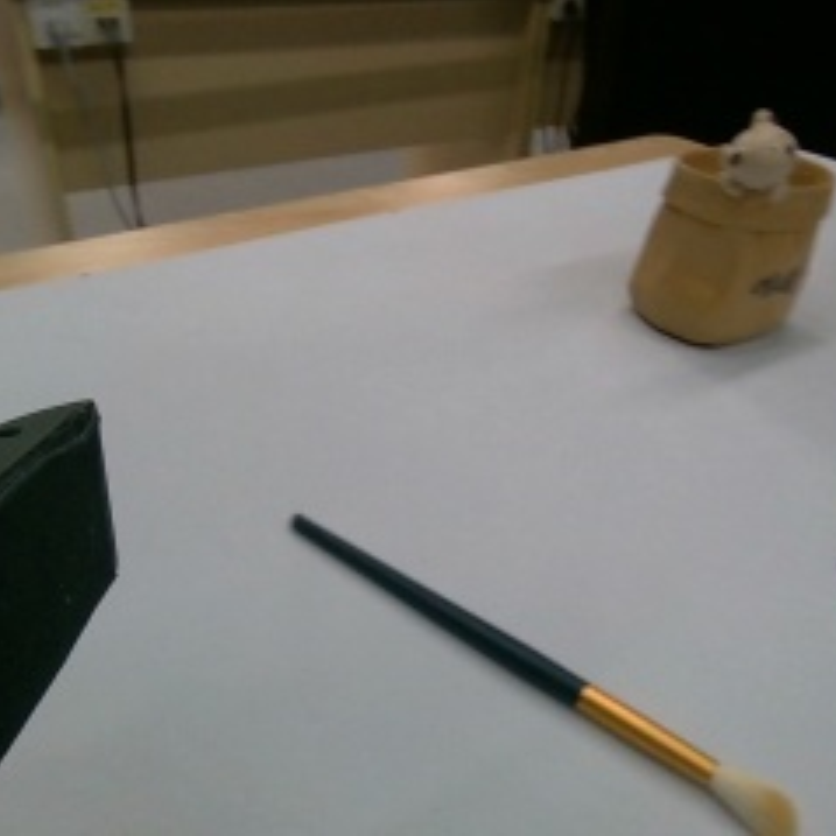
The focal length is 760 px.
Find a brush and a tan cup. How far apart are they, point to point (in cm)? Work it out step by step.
Brush: at (757, 802), depth ≈ 17.8 cm
Tan cup: at (725, 253), depth ≈ 34.2 cm
Offset in the image plane ≈ 17.7 cm
Depth offset = 34.2 - 17.8 = 16.4 cm
Total distance = √(offset in the image plane² + depth offset²) = √(17.7² + 16.4²) = 24.1 cm
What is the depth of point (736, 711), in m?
0.205
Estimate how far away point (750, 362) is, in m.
0.360
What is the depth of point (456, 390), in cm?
33.0
